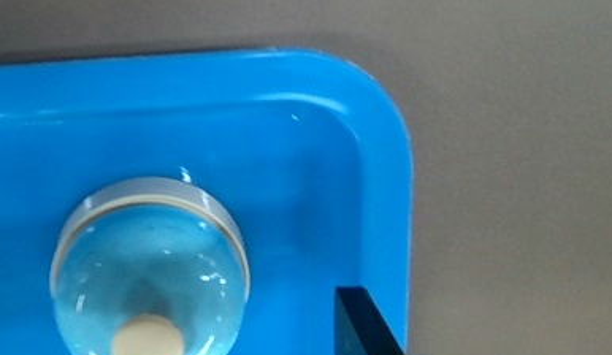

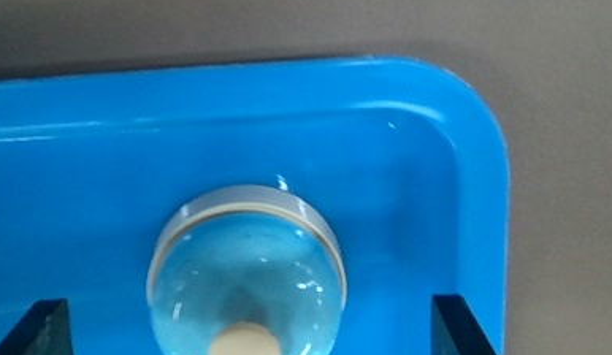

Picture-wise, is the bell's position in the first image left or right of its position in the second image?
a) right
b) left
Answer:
b
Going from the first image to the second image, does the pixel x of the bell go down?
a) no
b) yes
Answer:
a
